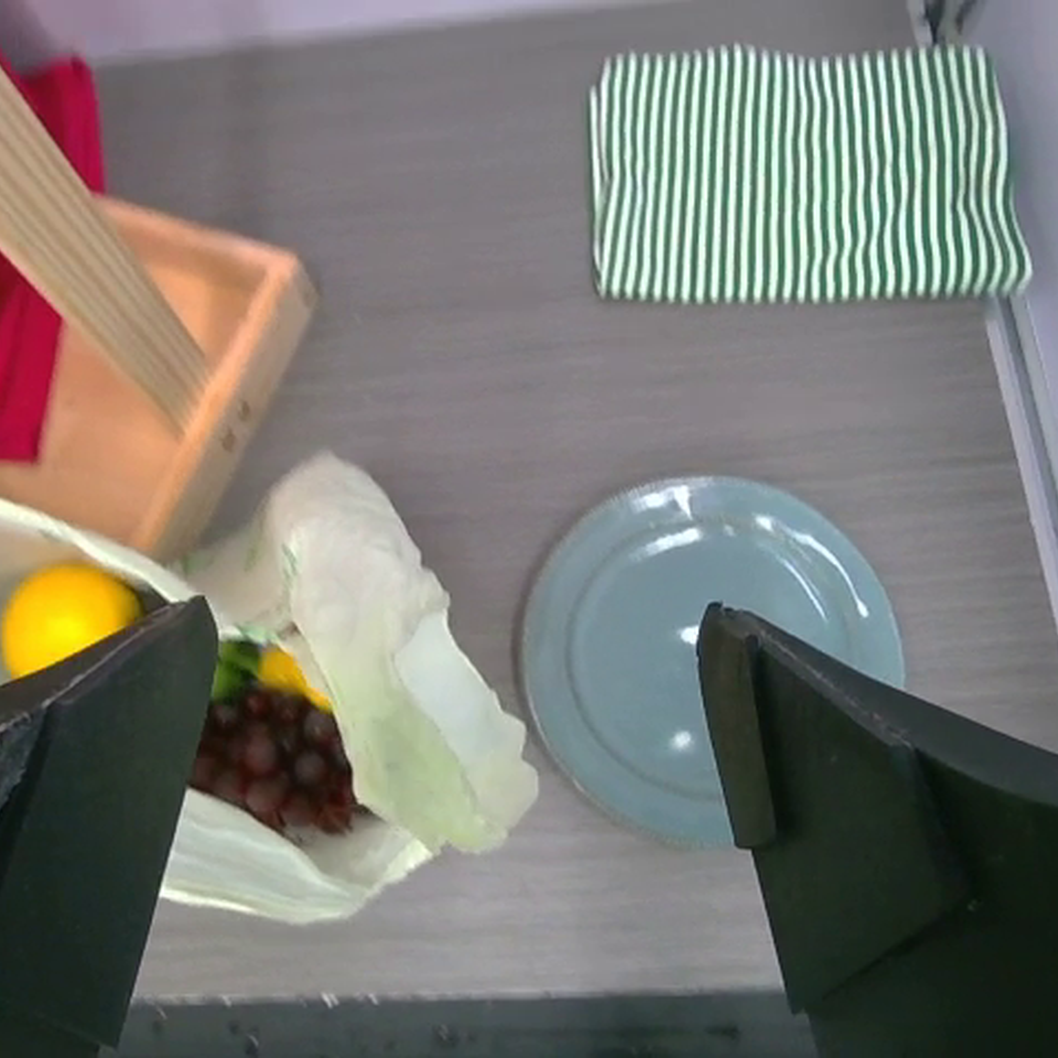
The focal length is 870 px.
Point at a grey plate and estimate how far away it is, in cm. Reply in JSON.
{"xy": [618, 596], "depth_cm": 52.7}
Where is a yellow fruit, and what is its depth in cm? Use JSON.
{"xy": [65, 607], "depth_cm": 46.7}
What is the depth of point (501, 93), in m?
0.655
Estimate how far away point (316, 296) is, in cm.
61.2
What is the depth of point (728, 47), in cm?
63.5
